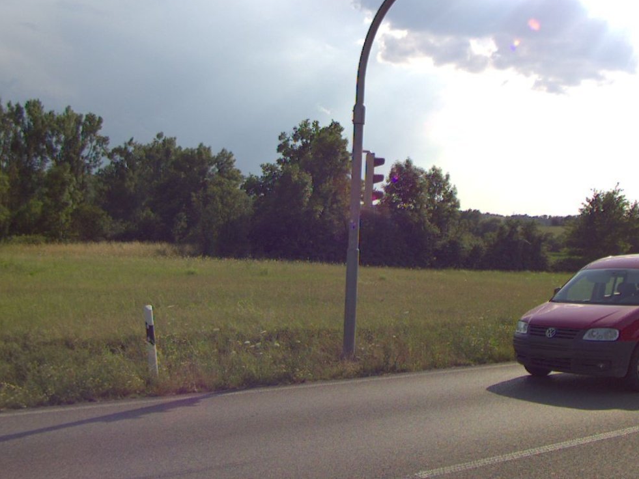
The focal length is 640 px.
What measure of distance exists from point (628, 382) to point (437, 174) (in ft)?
187

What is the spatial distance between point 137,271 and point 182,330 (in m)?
8.95

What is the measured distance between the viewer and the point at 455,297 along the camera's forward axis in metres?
16.6

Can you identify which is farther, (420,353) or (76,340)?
(420,353)

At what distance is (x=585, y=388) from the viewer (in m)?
8.31

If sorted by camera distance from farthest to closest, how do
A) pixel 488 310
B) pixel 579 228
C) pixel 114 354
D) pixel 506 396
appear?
pixel 579 228, pixel 488 310, pixel 114 354, pixel 506 396

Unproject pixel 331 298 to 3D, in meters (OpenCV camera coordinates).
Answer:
(0.30, 1.36, 15.38)

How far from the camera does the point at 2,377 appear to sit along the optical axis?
7735 millimetres

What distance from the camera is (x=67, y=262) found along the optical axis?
1855cm

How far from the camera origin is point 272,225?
51.9m

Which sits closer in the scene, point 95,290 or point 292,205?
point 95,290

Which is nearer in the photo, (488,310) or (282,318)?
(282,318)

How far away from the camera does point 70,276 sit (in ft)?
51.7

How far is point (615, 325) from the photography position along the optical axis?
28.9 feet

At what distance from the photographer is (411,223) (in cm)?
6086

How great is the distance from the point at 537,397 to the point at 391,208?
5129cm

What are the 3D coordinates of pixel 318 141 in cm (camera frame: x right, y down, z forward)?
(-12, -872, 6015)

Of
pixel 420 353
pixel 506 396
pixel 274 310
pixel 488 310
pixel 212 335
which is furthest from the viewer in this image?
pixel 488 310

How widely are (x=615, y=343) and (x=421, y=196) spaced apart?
50866mm

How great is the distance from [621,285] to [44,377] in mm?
9110

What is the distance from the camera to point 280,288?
16.4 meters

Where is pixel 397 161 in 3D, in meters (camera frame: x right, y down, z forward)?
(7.12, -6.81, 58.96)

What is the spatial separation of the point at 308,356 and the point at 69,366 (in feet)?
11.6
